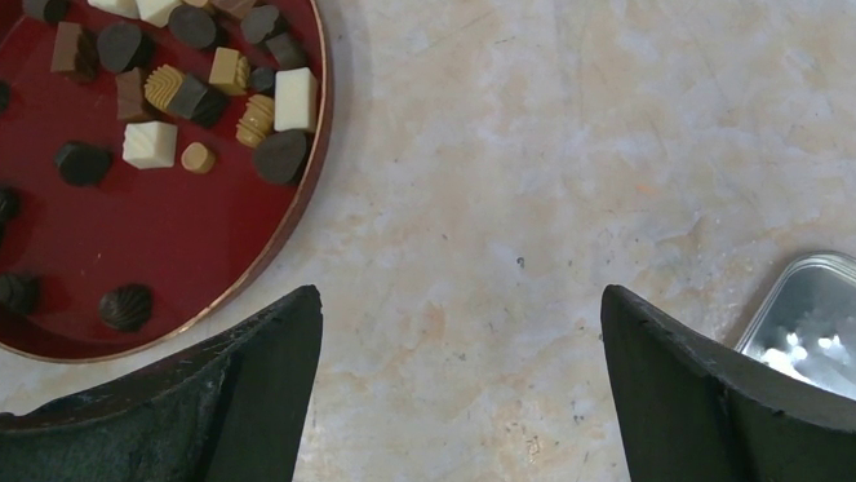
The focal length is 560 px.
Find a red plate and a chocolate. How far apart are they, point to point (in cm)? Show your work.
Red plate: pixel (177, 230), depth ≈ 34.1 cm
Chocolate: pixel (124, 43), depth ≈ 35.2 cm
Offset across the image ≈ 12.6 cm
Depth offset = 35.2 − 34.1 = 1.1 cm
Distance = √(offset across the image² + depth offset²) = √(12.6² + 1.1²) = 12.6 cm
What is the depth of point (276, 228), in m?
0.326
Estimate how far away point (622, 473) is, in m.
0.268
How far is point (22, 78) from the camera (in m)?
0.392
